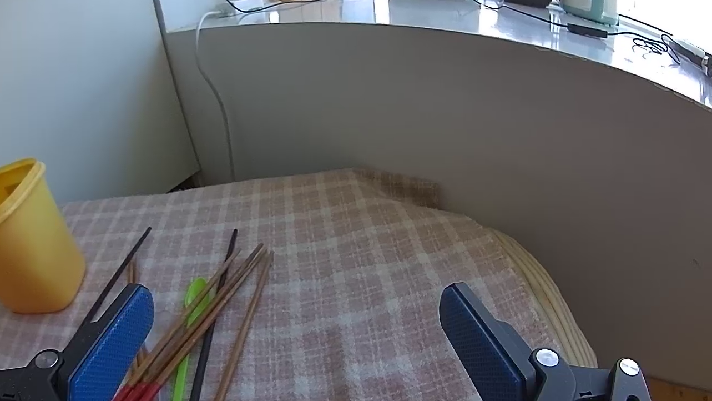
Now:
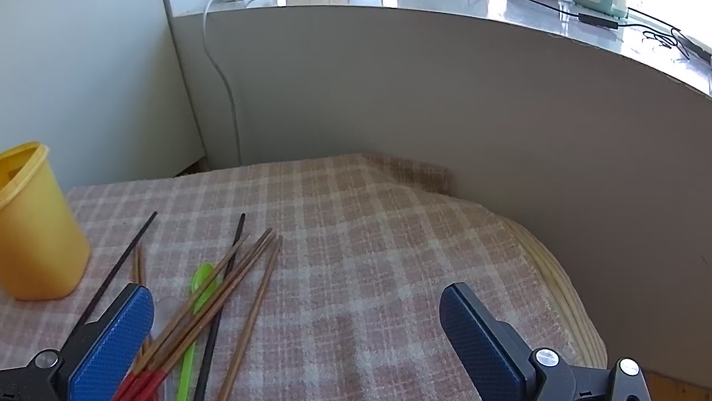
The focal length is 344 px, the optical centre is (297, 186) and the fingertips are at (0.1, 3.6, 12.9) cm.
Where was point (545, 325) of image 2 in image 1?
[533, 335]
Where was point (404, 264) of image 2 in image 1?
[392, 277]
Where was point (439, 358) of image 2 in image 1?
[427, 369]
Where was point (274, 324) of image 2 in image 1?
[265, 337]
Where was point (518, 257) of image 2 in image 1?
[506, 269]
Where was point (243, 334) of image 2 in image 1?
[235, 347]
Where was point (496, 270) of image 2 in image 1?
[484, 282]
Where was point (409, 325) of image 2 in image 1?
[397, 337]
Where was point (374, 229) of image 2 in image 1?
[363, 244]
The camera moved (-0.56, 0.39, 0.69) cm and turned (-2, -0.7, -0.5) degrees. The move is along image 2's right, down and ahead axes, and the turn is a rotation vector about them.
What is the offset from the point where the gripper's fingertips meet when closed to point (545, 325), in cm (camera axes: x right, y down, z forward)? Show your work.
Same point in image 1: (533, 335)
Lens distortion: too large to triangulate
Depth ≈ 19.9 cm
Right of the camera ≈ 19.2 cm
Down from the camera ≈ 10.8 cm
Offset = (right, down, depth) - fingertips = (19.2, 10.8, 19.9) - (0.1, 3.6, 12.9) = (19.1, 7.2, 7.0) cm
If I closed now, would that point be between the fingertips? no
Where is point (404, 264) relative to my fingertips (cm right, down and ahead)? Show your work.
Same point in image 1: (392, 277)
Lens distortion: small
Without the rotation = (392, 277) rotated by (2, 0.7, 0.5) degrees = (395, 265)
Parallax in x = 395 - 404 = -9 px, too small to triangulate
Depth ≈ 28.6 cm
Right of the camera ≈ 9.3 cm
Down from the camera ≈ 6.8 cm
Offset = (right, down, depth) - fingertips = (9.3, 6.8, 28.6) - (0.1, 3.6, 12.9) = (9.2, 3.2, 15.7) cm
If I closed now, would that point be between the fingertips? no
